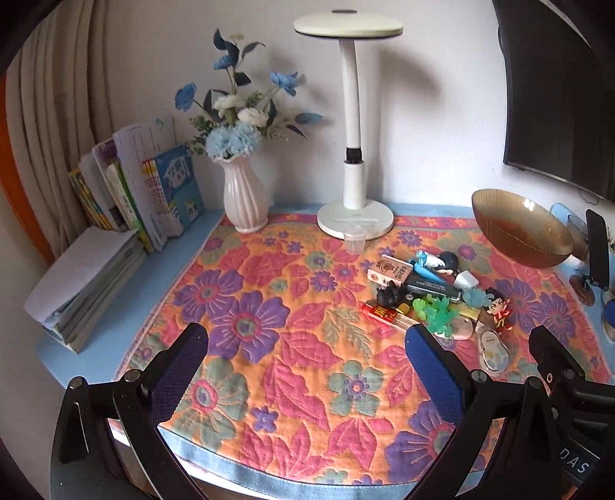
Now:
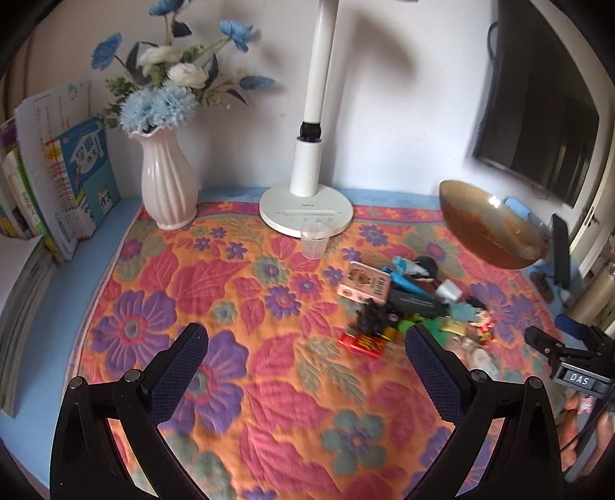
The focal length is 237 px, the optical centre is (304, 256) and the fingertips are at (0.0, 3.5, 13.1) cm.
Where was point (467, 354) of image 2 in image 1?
[477, 336]
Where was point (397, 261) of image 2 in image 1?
[420, 254]
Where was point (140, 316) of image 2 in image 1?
[215, 285]
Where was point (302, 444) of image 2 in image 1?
[311, 379]
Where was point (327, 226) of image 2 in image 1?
[367, 229]
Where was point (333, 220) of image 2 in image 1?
[375, 226]
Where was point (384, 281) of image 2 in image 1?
[406, 269]
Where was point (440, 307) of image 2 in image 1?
[453, 291]
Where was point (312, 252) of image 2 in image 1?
[352, 248]
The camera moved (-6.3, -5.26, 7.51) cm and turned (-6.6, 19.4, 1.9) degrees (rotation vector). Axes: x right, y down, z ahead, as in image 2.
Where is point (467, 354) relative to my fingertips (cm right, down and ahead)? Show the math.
Same point in image 1: (477, 336)
Lens distortion: significant, but it mostly cancels in the depth
With the camera's turn undone = (477, 336) rotated by (6.6, -19.4, -1.9) degrees = (374, 293)
Disparity in x = 374 - 467 = -93 px
Pixels from centre = 374 - 304 = 70 px
Depth = (focal length * move right - pixels from centre * move ahead) / disparity = (237 * (-6.3) - 70 * 7.51) / (-93) = (-1493.1 - 525.7) / (-93) = -2018.8 / (-93) = 21.7 cm
Right of the camera: about 19.6 cm
Down from the camera: about 11.8 cm
Offset = (right, down, depth) - fingertips = (19.6, 11.8, 21.7) - (0.0, 3.5, 13.1) = (19.6, 8.3, 8.6) cm
Between the fingers? no
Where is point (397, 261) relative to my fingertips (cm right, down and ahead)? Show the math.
Same point in image 1: (420, 254)
Lens distortion: too large to triangulate
Depth by eye: about 28.2 cm
Right of the camera: about 11.7 cm
Down from the camera: about 0.6 cm
Offset = (right, down, depth) - fingertips = (11.7, 0.6, 28.2) - (0.0, 3.5, 13.1) = (11.7, -2.9, 15.1) cm
Between the fingers? no
